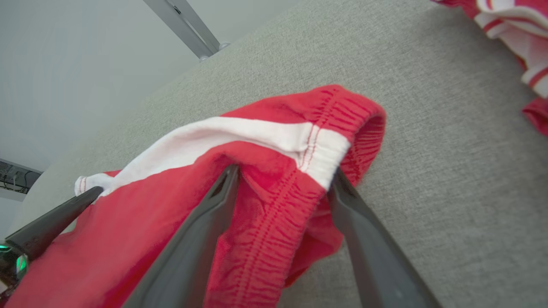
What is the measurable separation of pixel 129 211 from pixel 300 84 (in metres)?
0.174

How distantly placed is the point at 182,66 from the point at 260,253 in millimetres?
645

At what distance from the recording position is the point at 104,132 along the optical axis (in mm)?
332

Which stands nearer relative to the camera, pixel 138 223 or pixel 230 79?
pixel 138 223

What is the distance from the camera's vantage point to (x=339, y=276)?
10.3 centimetres

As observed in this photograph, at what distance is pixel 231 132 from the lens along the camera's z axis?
117 millimetres

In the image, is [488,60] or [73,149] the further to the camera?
[73,149]

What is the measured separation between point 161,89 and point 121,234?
0.223 m

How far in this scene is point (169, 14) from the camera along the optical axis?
1.612 ft

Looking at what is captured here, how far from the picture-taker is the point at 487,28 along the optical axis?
10.4 centimetres

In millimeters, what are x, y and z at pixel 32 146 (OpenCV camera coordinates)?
(-943, -28, 791)

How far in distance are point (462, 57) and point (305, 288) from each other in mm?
164

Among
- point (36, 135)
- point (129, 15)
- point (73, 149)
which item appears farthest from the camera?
point (36, 135)

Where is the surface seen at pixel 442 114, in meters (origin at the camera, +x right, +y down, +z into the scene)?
(0.095, -0.021, 0.114)

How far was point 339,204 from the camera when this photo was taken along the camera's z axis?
0.081 meters

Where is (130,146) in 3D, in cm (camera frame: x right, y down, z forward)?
(-17.2, -0.9, 25.6)

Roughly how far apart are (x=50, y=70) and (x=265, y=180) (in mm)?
803

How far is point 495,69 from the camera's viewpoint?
11.2cm

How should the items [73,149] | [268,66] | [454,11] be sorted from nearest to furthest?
[454,11] < [268,66] < [73,149]

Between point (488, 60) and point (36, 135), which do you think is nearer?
point (488, 60)

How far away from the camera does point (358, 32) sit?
0.172 metres

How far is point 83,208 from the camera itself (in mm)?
208
